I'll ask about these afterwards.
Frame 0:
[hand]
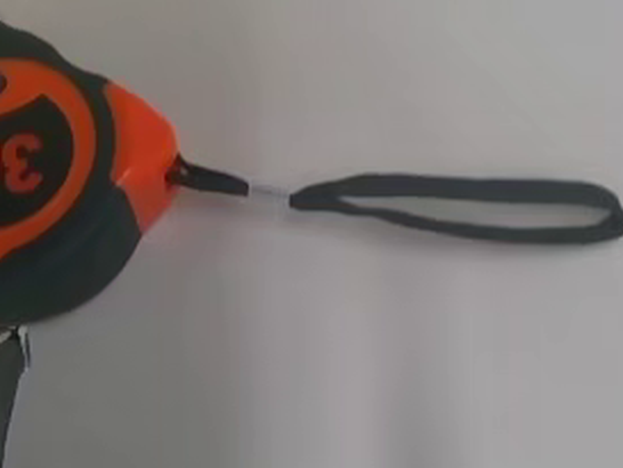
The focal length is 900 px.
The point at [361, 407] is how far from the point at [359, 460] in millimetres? 11 mm
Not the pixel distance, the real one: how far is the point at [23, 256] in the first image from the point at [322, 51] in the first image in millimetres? 93 mm
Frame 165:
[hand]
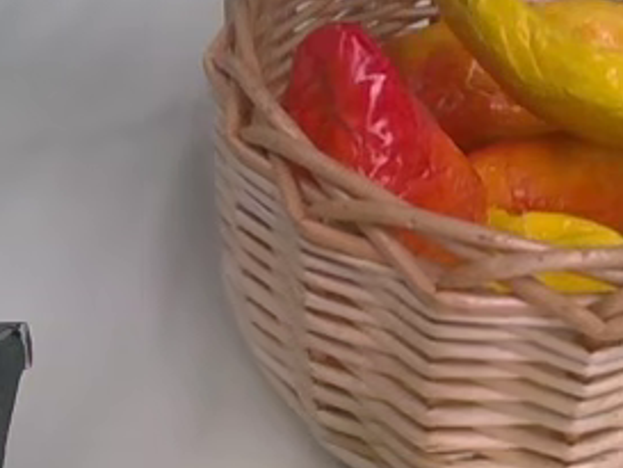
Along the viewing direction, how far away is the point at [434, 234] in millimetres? 178 mm
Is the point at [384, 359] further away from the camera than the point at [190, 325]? nope
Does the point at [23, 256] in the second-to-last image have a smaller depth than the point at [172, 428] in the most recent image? yep
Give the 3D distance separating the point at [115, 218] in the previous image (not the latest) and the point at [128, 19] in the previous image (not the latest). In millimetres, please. 74 mm
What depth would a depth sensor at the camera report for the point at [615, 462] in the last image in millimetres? 202 mm
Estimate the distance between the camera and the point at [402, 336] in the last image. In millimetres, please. 196 mm
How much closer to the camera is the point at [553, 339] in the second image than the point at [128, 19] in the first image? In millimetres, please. 44 mm
